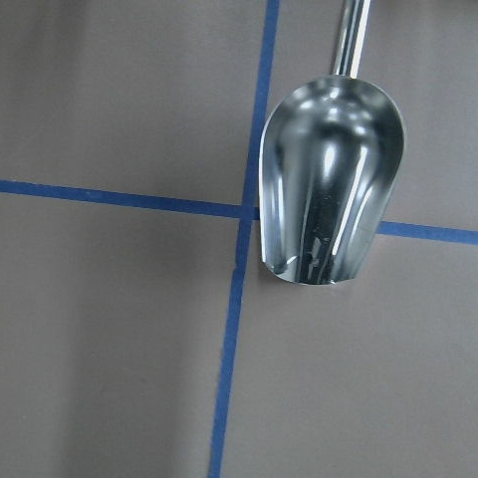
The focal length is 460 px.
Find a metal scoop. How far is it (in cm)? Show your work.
Position in the image: (333, 141)
Edges: (267, 122), (400, 161)
Apparent size = sqrt((400 - 267)**2 + (161 - 122)**2) = 139 px
Physical size ~ 9.5 cm
Depth = focal length * physical size / apparent size = 460 * 9.5 / 139 = 31.4 cm
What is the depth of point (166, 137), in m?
0.365
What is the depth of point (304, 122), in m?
0.321
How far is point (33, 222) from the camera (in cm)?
36.9
